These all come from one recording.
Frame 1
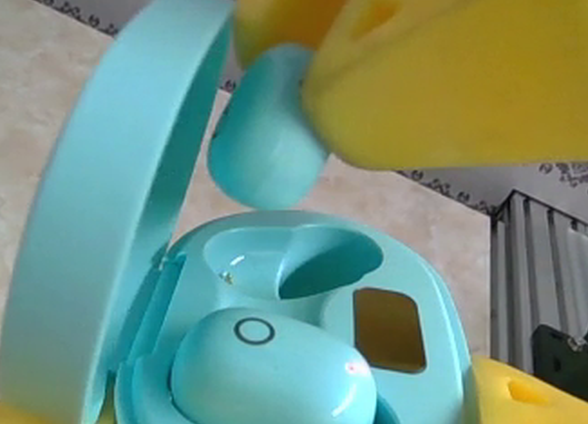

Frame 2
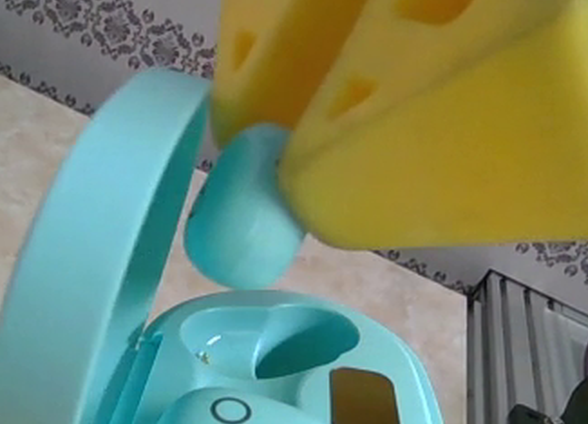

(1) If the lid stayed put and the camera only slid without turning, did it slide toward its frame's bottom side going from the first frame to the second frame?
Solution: no
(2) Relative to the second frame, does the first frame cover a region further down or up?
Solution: down
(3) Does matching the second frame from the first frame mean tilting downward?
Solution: no
